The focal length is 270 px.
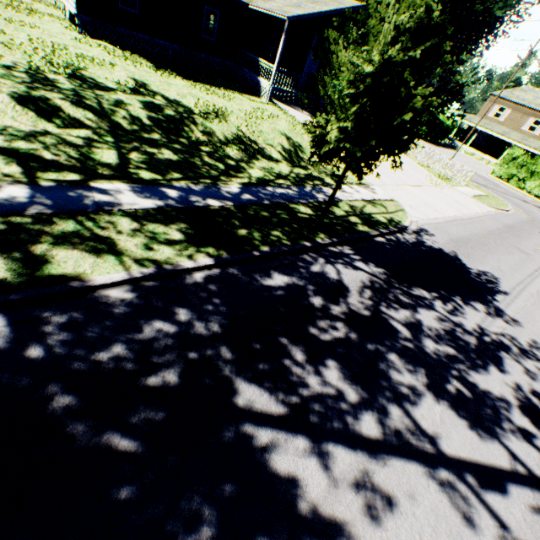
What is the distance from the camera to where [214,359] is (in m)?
4.21

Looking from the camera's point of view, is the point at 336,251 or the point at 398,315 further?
the point at 336,251

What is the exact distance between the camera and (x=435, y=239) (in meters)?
11.0

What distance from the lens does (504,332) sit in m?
7.40

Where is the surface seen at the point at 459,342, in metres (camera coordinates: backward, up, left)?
(-6.46, -1.73, -4.54)

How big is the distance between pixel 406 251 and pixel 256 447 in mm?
8156

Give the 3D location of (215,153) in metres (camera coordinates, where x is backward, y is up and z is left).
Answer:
(-10.25, 4.44, 2.07)

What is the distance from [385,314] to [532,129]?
53107mm

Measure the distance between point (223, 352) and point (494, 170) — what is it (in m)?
41.8

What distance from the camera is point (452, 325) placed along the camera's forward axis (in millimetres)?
6902

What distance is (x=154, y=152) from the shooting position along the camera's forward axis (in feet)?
28.6

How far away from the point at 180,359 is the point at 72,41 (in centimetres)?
1736

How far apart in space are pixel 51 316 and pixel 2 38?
13276mm

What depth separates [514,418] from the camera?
5.22 metres

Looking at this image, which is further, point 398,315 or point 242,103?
point 242,103

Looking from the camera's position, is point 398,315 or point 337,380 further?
point 398,315

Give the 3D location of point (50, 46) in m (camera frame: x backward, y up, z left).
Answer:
(-11.34, 9.37, 9.23)

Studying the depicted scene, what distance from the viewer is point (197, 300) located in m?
4.96

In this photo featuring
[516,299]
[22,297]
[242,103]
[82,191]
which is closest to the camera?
[22,297]

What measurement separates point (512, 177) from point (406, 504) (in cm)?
4055

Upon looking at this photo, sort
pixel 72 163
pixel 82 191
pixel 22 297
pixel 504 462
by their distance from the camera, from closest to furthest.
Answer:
pixel 22 297
pixel 504 462
pixel 82 191
pixel 72 163

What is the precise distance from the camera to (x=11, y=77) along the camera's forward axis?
8312mm

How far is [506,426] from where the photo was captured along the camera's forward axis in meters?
5.01
